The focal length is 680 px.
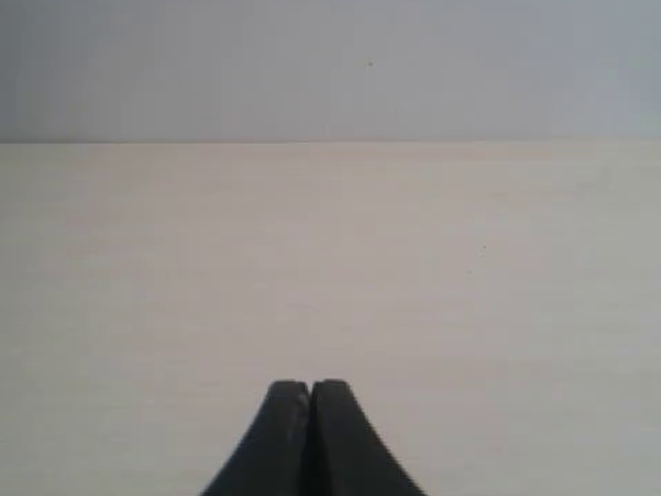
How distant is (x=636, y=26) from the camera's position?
621 mm

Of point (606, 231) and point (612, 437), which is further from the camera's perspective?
point (606, 231)

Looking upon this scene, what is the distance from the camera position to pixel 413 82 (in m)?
0.638

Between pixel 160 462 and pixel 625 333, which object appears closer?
pixel 160 462

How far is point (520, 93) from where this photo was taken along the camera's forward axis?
652 mm

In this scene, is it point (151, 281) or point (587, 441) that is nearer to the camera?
point (587, 441)

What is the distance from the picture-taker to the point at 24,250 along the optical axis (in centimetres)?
49.0

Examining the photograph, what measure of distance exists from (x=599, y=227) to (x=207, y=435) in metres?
0.354

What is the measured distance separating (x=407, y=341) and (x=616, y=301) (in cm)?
15.0

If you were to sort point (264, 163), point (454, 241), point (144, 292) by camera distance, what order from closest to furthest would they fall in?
1. point (144, 292)
2. point (454, 241)
3. point (264, 163)

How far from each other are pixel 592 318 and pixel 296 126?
13.15 inches

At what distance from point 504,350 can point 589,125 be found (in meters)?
0.349

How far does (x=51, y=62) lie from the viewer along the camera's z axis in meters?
0.606

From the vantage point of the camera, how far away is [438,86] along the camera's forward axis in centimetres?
64.3

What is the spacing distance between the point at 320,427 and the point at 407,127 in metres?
0.591

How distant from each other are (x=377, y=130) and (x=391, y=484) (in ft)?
1.972

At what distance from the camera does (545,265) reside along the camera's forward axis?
49.8cm

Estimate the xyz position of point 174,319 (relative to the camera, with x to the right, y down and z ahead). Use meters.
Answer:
(-0.099, 0.046, 0.431)

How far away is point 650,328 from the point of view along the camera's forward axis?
441mm

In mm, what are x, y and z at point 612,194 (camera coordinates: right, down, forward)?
(239, -46, 592)

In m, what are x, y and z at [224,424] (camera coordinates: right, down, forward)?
(-0.056, 0.094, 0.360)

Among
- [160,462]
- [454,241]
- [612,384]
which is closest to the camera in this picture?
[160,462]

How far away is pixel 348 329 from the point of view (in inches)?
16.92
